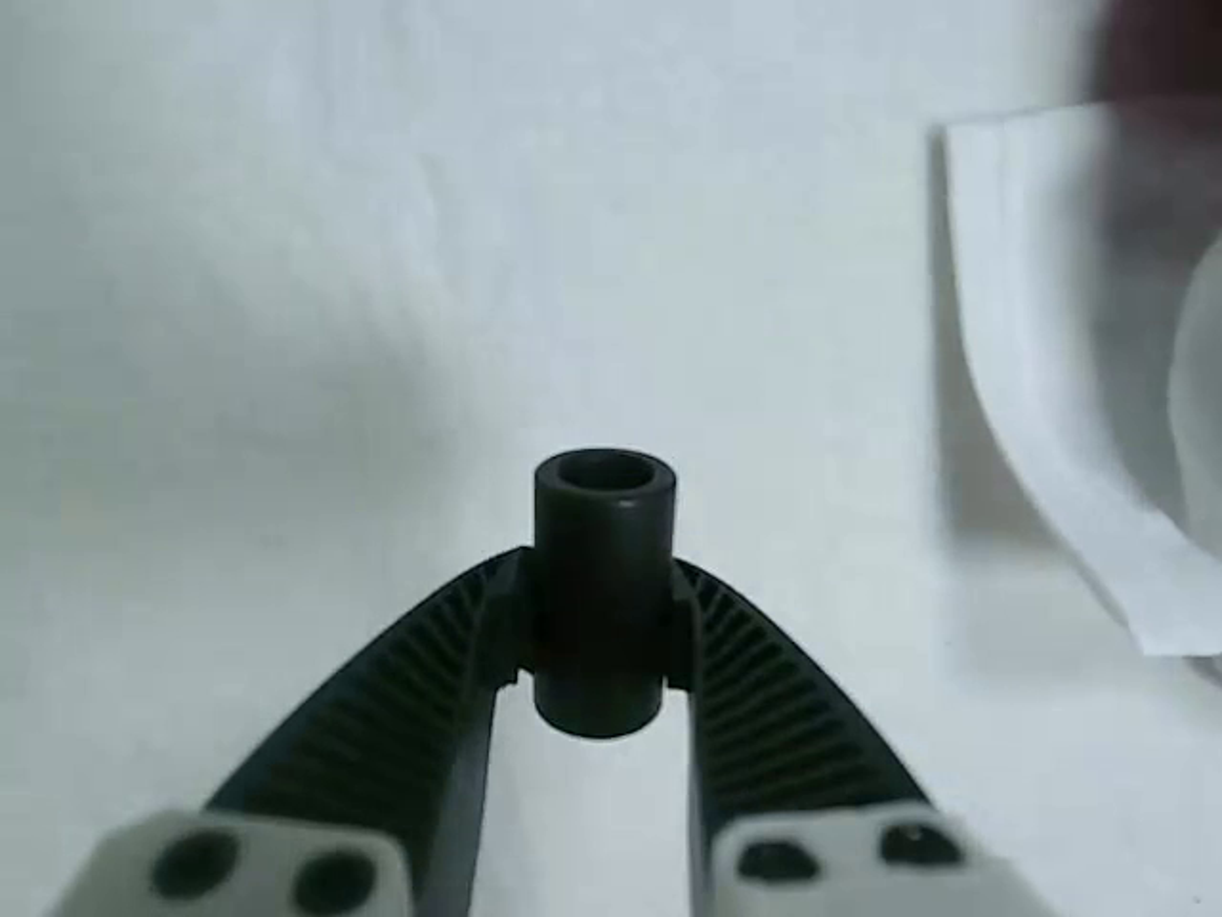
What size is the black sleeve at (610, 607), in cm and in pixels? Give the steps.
Actual size: about 4.4 cm
Edges: (606, 739), (616, 450)
Size in pixels = sqrt((616 - 606)^2 + (739 - 450)^2) = 289 px
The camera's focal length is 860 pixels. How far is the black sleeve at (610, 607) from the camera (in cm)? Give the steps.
Depth = focal length * actual size / size in pixels = 860 * 4.4 / 289 = 13.1 cm
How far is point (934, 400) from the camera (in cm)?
17.5
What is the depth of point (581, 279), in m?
0.17
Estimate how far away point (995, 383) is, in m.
0.17
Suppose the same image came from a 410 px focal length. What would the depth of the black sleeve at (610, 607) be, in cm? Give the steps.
Depth = focal length * actual size / size in pixels = 410 * 4.4 / 289 = 6.2 cm
